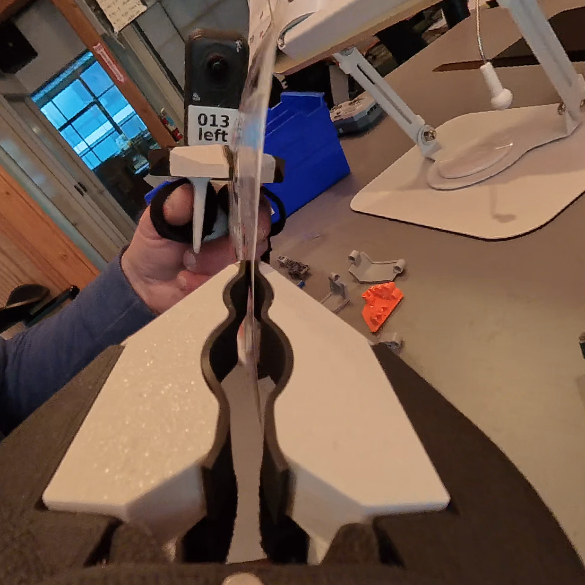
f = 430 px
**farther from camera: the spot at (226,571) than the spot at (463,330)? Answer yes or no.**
No.

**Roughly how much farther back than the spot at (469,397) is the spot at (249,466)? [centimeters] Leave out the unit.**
3.9

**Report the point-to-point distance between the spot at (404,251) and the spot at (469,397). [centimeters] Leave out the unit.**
16.2

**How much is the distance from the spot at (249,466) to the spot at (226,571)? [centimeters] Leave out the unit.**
23.8

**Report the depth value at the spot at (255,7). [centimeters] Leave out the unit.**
47.0

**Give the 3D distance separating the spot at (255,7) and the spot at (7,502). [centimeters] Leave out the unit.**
53.2

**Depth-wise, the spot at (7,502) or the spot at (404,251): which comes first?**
spot at (7,502)

